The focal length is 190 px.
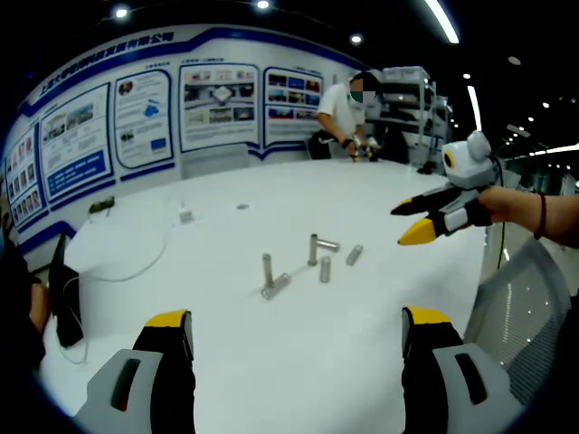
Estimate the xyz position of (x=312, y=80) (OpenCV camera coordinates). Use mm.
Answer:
(272, -2038, 2221)

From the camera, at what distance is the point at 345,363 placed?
0.542ft

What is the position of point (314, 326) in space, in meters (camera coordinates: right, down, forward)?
(0.026, 0.133, 0.216)

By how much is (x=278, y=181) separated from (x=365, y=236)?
0.516 m

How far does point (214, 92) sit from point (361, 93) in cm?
154.7

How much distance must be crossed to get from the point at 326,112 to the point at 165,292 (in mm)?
1540

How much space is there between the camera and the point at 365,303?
24.6 centimetres

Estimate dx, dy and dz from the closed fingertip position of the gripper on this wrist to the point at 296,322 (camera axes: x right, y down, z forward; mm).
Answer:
(0, 71, 107)

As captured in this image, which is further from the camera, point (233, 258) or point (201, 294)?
point (233, 258)

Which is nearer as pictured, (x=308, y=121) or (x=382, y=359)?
(x=382, y=359)

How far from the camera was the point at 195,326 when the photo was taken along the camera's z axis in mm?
203

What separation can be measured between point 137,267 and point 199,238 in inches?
6.38

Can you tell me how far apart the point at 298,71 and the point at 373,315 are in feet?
9.346

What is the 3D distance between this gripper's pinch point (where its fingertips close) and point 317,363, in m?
0.114

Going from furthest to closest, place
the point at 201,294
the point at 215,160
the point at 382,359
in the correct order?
1. the point at 215,160
2. the point at 201,294
3. the point at 382,359

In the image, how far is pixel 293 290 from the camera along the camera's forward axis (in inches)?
10.80

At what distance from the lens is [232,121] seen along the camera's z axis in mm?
1936

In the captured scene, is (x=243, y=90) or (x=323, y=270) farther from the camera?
(x=243, y=90)

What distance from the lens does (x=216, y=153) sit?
40.60 inches

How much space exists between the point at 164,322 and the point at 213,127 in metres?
2.252

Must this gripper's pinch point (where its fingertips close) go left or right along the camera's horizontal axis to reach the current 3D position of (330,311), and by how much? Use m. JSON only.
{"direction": "right", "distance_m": 0.047}

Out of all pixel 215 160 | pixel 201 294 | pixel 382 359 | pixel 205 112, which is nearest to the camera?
pixel 382 359

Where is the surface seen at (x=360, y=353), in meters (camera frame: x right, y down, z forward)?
(0.078, 0.154, 0.174)

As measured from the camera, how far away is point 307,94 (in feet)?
7.495

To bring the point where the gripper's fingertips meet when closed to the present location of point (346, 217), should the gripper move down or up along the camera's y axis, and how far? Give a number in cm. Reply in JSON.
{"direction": "up", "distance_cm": 7.0}

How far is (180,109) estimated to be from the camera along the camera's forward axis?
1.534 m

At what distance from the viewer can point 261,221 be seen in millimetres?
478
